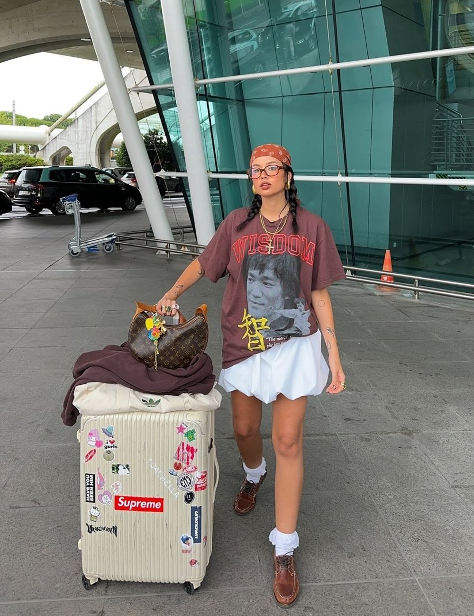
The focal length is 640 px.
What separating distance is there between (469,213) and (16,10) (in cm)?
2499

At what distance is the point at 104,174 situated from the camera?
2706 centimetres

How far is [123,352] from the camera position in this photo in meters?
3.13

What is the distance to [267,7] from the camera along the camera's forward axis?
12.2 m

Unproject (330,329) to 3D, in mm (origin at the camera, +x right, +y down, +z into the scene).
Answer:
(459, 103, 3158)

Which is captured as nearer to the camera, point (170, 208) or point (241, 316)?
point (241, 316)

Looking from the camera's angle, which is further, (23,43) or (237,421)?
(23,43)

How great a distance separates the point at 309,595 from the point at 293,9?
1120cm

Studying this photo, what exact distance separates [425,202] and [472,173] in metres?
1.11

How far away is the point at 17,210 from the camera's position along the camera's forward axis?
29.1 meters

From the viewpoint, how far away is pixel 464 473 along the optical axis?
424cm

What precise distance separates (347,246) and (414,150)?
215cm

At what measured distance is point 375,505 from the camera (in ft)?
12.6

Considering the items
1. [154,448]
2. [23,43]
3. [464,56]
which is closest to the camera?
[154,448]

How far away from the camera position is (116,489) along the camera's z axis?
296cm

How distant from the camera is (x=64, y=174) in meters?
25.7

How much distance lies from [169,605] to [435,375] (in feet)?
13.4

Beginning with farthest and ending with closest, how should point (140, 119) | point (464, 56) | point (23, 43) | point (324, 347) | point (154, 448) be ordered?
point (140, 119) → point (23, 43) → point (464, 56) → point (324, 347) → point (154, 448)

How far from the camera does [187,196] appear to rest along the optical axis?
15938mm

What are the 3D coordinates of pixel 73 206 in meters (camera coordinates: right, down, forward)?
(-3.51, -2.18, 13.88)

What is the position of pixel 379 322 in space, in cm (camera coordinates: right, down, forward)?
(185, 19, 835)

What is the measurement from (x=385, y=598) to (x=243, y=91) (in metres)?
12.0

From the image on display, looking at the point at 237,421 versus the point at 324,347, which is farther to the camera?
the point at 324,347
